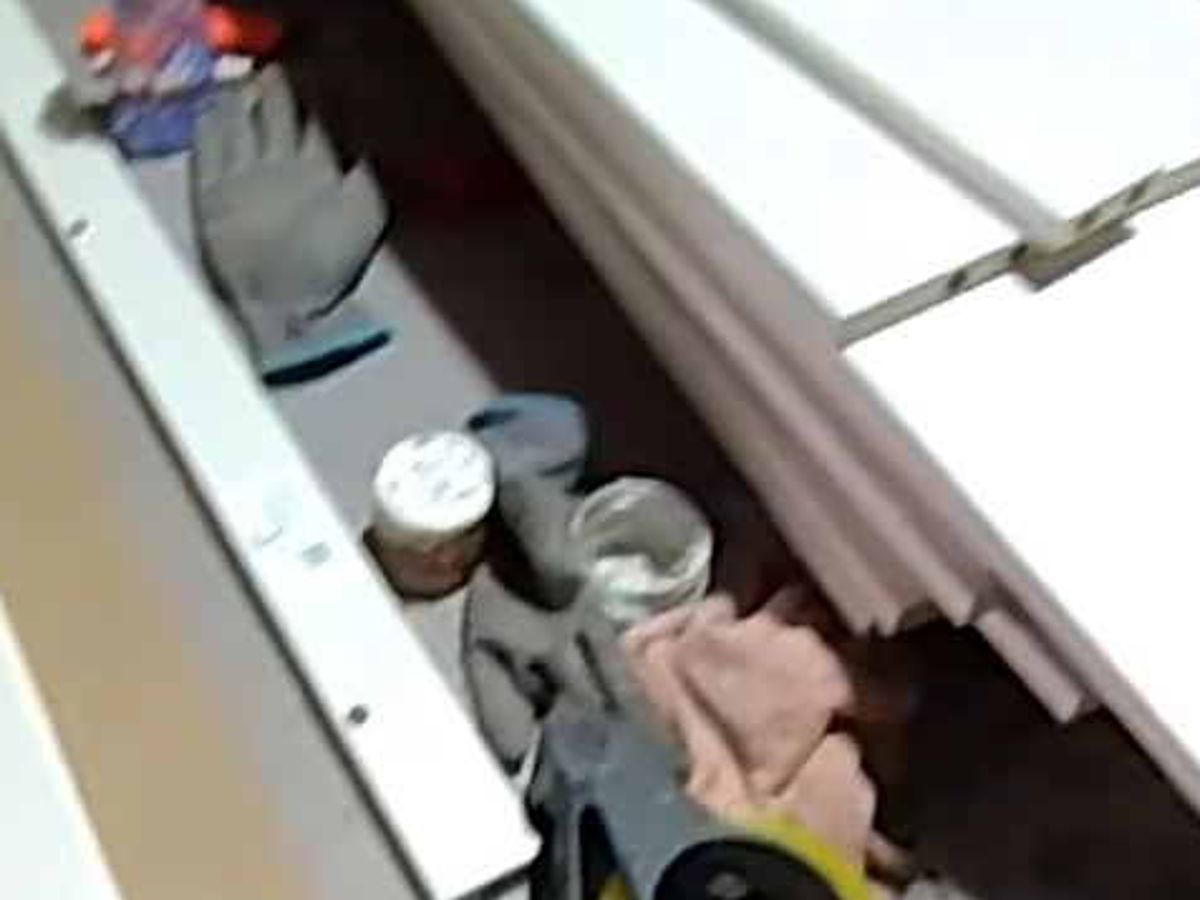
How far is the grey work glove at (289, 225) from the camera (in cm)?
96.8
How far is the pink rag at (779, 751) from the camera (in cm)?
73.6
